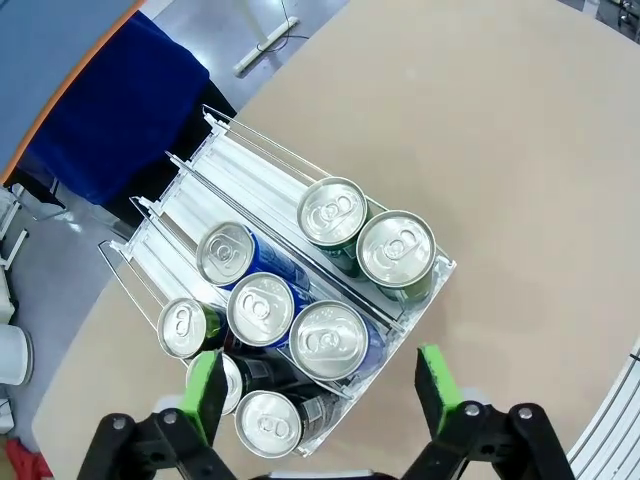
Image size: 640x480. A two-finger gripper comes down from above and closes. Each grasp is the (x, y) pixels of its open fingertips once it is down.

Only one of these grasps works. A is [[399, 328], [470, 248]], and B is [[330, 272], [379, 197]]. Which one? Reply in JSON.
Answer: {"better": "B", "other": "slips"}

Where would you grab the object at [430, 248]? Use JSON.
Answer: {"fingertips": [[344, 277], [391, 207]]}

